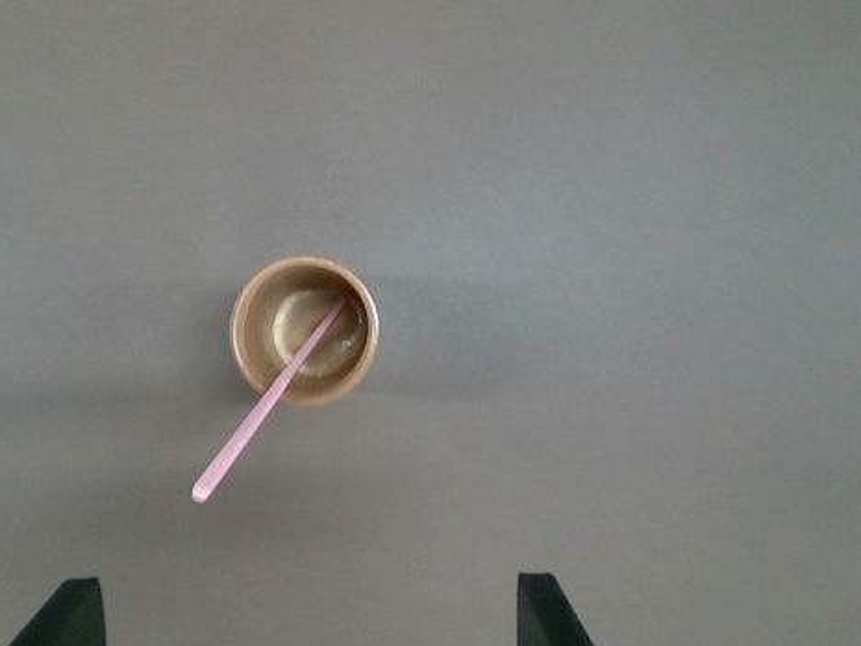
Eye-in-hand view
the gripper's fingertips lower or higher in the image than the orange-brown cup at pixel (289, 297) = Lower.
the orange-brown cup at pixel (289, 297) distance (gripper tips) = 13 in.
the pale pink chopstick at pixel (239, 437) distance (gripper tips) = 7 in.
